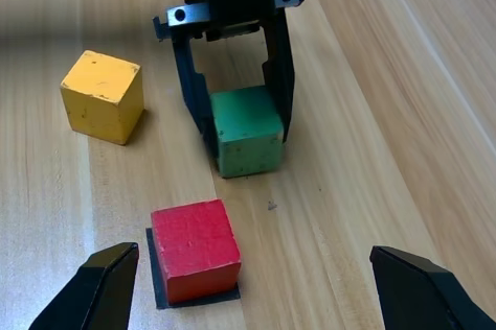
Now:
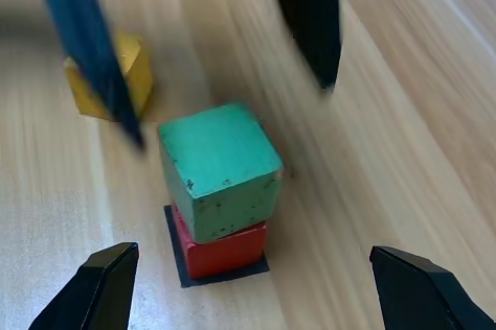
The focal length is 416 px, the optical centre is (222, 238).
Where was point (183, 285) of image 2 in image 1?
[158, 307]
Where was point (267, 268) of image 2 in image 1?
[238, 296]
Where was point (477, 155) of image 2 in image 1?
[441, 201]
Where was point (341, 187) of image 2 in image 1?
[314, 222]
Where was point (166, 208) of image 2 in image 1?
[148, 230]
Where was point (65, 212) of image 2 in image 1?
[51, 227]
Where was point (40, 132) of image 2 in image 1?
[32, 145]
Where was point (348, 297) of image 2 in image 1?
[311, 328]
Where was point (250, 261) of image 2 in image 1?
[224, 289]
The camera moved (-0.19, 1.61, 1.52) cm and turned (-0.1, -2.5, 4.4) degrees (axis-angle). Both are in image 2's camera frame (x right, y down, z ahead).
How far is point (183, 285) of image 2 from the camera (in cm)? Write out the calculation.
Match in image 1: (158, 307)
Lens distortion: small
Without the rotation = (158, 307) rotated by (0.1, 2.5, -4.4) degrees = (182, 310)
Shift in y = 310 - 285 = 25 px
Pixels from centre = 310 - 238 = 72 px
Depth = (focal length * move down - pixels from centre * move ahead) / shift = (416 * 1.61 - 72 * 1.52) / 25 = (669.76 - 109.44) / 25 = 560.32 / 25 = 22.4 cm
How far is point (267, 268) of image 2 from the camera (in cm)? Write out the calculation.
Match in image 1: (238, 296)
Lens distortion: small
Without the rotation = (238, 296) rotated by (0.1, 2.5, -4.4) degrees = (261, 293)
Shift in y = 293 - 268 = 25 px
Pixels from centre = 293 - 238 = 55 px
Depth = (focal length * move down - pixels from centre * move ahead) / shift = (416 * 1.61 - 55 * 1.52) / 25 = (669.76 - 83.6) / 25 = 586.16 / 25 = 23.4 cm
